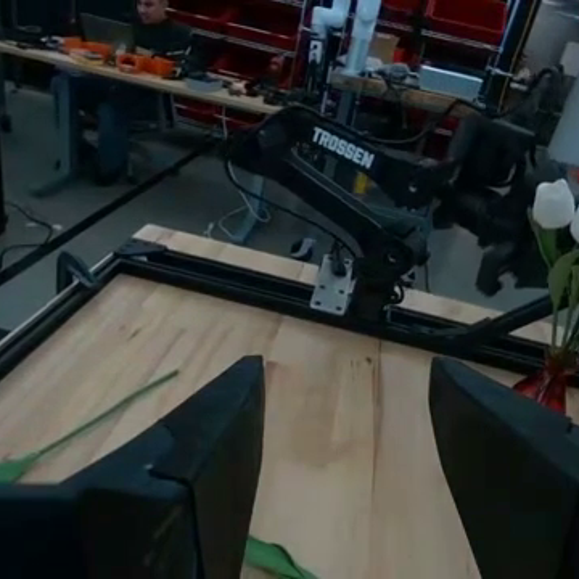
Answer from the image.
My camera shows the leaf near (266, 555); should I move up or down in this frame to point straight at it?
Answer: down
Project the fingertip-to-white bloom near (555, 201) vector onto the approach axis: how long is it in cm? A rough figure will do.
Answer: approx. 34cm
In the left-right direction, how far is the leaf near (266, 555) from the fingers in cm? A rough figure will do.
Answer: left: 4cm
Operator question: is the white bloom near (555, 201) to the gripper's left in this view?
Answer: no
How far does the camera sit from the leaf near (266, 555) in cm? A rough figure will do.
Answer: approx. 41cm
